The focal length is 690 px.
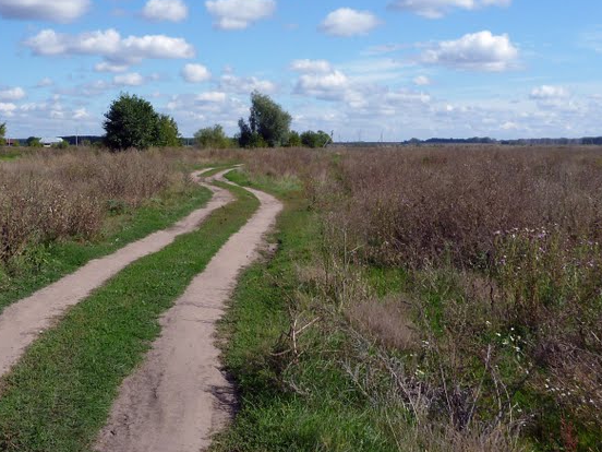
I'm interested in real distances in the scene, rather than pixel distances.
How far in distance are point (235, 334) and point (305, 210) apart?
13.7 meters

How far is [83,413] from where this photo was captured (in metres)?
5.87

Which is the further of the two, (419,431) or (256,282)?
(256,282)

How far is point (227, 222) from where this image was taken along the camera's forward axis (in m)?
18.8

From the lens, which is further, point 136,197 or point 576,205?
point 136,197

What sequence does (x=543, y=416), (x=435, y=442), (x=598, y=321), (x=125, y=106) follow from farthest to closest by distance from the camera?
(x=125, y=106) > (x=598, y=321) > (x=543, y=416) > (x=435, y=442)

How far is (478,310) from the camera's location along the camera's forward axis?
8871 mm

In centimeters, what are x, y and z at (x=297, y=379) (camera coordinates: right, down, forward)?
(-6, 143, 665)

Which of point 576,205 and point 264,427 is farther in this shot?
point 576,205

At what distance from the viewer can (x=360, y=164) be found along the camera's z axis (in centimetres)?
2996

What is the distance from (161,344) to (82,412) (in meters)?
2.10

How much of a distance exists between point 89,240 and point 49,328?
5.95 m

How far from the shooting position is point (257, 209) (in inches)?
888

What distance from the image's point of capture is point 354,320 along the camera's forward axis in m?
7.98

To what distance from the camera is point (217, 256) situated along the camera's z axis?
44.9 ft

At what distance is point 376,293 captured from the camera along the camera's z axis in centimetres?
995

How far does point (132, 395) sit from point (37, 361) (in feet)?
4.06

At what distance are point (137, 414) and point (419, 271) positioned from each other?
6.37 meters

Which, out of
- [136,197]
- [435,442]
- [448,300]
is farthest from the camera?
[136,197]

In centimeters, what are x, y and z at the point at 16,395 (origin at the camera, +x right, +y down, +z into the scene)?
(-255, 153, 605)

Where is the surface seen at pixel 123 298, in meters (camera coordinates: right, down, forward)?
(-2.55, 1.04, 9.74)

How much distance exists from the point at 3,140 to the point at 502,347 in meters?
67.6

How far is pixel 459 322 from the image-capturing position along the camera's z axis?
321 inches
